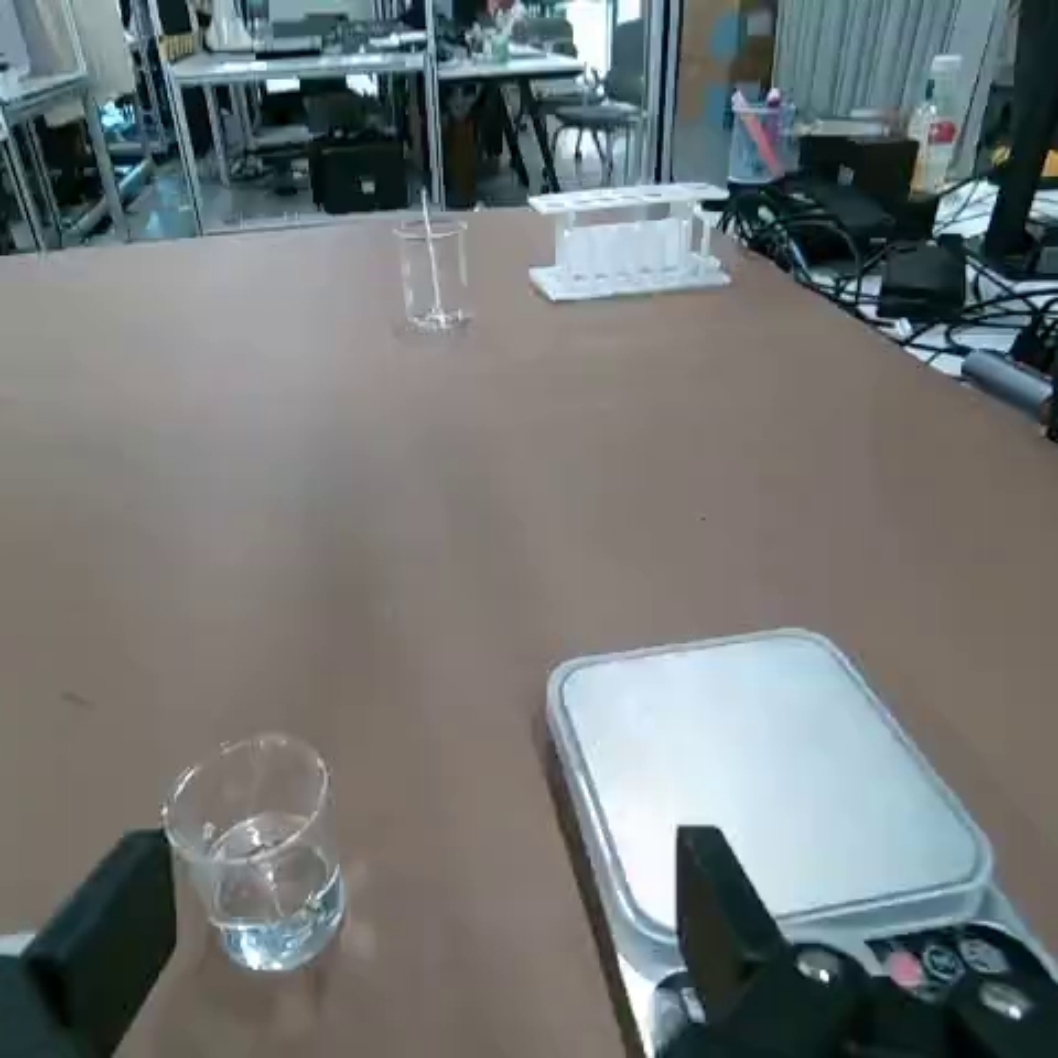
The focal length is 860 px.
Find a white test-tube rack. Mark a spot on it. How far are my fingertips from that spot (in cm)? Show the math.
Where the fingertips would meet: pixel (432, 831), depth: about 15.6 cm
White test-tube rack: pixel (605, 258), depth: about 97.8 cm
Forward = object depth - fingertip depth = 97.8 - 15.6 = 82.2 cm
Right of the fingertips: about 15.3 cm
Down from the fingertips: about -36.9 cm
Total distance = sqrt(forward^2 + right^2 + down^2) = sqrt(82.2^2 + 15.3^2 + (-36.9)^2) = 91.4 cm
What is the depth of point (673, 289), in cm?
98.5
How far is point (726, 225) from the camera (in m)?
1.207
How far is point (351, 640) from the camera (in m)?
0.484
